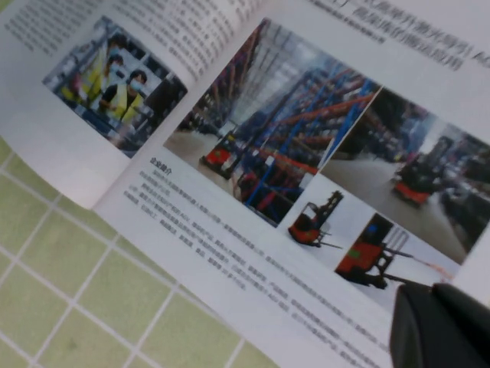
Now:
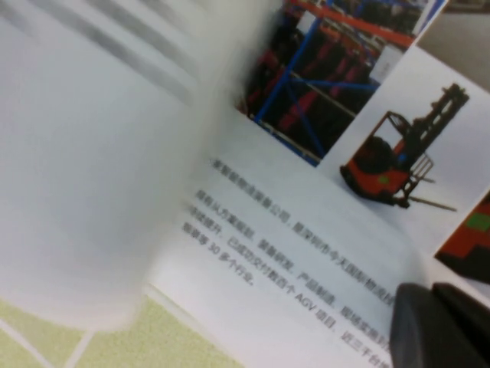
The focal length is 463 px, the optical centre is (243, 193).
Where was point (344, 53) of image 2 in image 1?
[287, 175]
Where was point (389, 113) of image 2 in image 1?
[309, 202]
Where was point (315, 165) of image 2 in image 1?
[275, 227]
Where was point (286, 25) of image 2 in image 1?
[260, 161]
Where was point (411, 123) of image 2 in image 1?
[319, 208]
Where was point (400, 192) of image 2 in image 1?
[316, 240]
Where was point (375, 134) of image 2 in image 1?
[303, 212]
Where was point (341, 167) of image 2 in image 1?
[288, 228]
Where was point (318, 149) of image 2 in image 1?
[276, 219]
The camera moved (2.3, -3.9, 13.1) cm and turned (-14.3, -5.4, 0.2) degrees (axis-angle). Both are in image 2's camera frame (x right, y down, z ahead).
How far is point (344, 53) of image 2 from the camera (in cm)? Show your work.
Same point in image 1: (287, 175)
Lens distortion: small
Corrected for the turn = (287, 175) rotated by (14.3, 5.4, -0.2) degrees = (334, 54)
Disparity in x = 334 - 344 = -10 px
Pixels from centre = 334 - 243 = 91 px
Depth = (focal length * move right - pixels from centre * move ahead) / disparity = (463 * 2.3 - 91 * 13.1) / (-10) = (1064.9 - 1192.1) / (-10) = -127.2 / (-10) = 12.7 cm
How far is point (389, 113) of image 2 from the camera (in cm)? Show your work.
Same point in image 1: (309, 202)
Lens distortion: small
Corrected for the turn = (309, 202) rotated by (14.3, 5.4, -0.2) degrees = (357, 83)
Disparity in x = 357 - 389 = -32 px
Pixels from centre = 357 - 243 = 114 px
Depth = (focal length * move right - pixels from centre * move ahead) / disparity = (463 * 2.3 - 114 * 13.1) / (-32) = (1064.9 - 1493.4) / (-32) = -428.5 / (-32) = 13.4 cm
